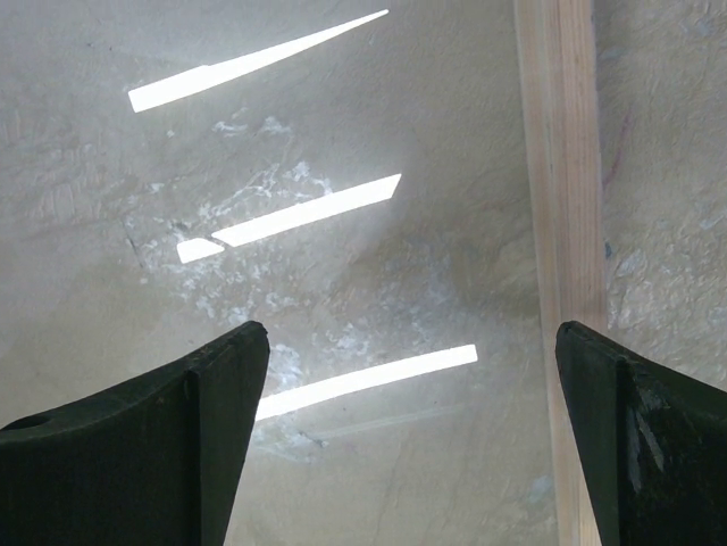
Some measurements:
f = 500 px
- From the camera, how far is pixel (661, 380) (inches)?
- 3.5 in
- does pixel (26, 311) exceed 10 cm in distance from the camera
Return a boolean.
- True
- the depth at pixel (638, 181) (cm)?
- 15.6 cm
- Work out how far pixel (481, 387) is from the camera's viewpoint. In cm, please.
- 19.3 cm
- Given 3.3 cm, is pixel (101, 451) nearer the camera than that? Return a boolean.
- False
